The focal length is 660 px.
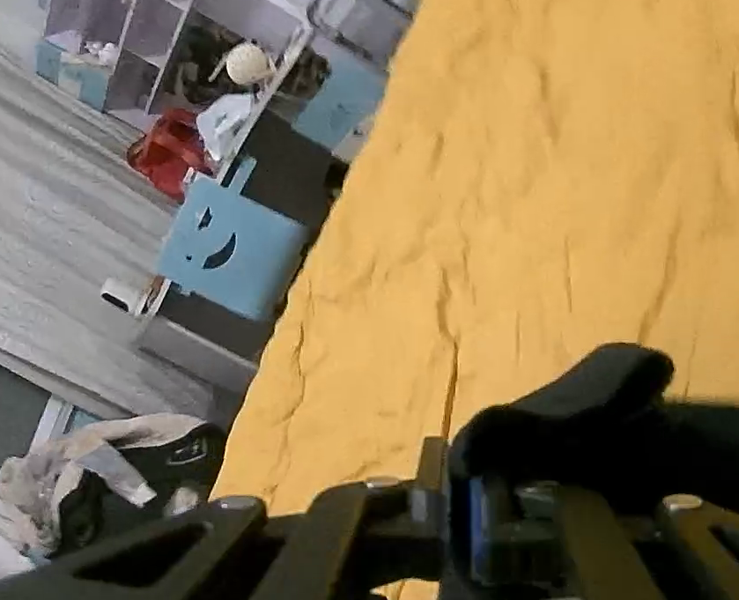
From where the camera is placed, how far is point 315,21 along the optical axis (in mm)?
1885

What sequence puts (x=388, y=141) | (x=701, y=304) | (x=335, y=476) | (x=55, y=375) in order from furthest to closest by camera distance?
(x=55, y=375) → (x=388, y=141) → (x=335, y=476) → (x=701, y=304)

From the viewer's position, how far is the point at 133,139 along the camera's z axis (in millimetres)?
2871

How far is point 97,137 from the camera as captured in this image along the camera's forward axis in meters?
2.786

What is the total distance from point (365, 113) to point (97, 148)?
4.640ft

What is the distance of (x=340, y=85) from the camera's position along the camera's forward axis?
2.058m

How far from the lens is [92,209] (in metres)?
2.703

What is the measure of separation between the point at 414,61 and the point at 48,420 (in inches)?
87.00

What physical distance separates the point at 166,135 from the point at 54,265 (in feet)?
2.395

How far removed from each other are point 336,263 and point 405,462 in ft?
1.385

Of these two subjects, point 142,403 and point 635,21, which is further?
point 142,403

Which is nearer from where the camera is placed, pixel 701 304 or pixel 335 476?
pixel 701 304

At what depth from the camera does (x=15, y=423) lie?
2459 mm

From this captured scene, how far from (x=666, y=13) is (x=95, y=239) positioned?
2.579m

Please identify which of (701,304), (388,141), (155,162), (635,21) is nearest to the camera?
(701,304)

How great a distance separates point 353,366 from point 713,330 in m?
0.497

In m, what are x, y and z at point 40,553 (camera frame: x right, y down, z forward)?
(-1.267, 0.937, 2.115)

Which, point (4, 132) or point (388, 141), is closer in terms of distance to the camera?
point (388, 141)

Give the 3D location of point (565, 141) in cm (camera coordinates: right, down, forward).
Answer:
(19.8, -16.4, 63.7)

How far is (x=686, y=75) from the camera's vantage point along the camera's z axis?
499 mm

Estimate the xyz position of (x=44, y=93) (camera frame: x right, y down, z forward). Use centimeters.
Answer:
(-154.7, -93.9, 269.5)

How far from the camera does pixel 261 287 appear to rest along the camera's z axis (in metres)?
2.135

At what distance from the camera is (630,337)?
432mm
